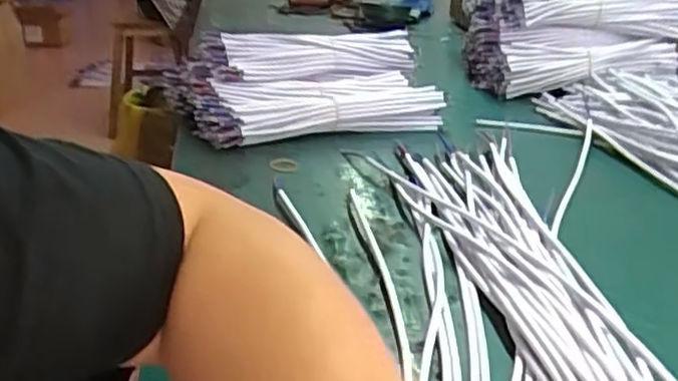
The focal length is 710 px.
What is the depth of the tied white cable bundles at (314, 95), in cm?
95.3
